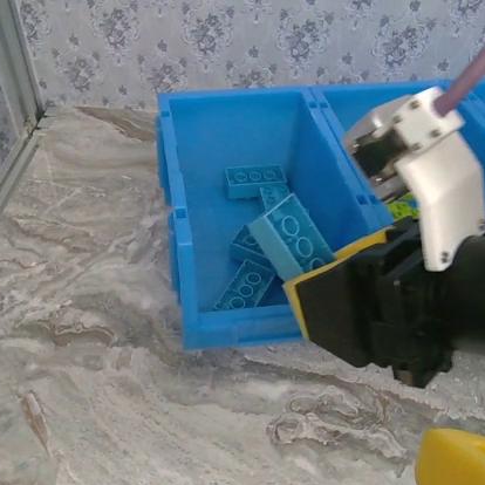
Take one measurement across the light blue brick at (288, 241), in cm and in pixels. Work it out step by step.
Physical size ≈ 3.6 cm
Endpoints: (266, 255), (314, 226)
Apparent size = sqrt((314 - 266)^2 + (255 - 226)^2) = 56 px
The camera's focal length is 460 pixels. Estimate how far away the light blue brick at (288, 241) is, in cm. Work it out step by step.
Depth = focal length * physical size / apparent size = 460 * 3.6 / 56 = 29.6 cm
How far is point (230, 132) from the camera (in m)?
0.476
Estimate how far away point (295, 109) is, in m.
0.463
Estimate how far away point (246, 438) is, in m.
0.351
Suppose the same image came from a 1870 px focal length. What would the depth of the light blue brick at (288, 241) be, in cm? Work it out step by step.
Depth = focal length * physical size / apparent size = 1870 * 3.6 / 56 = 120.2 cm
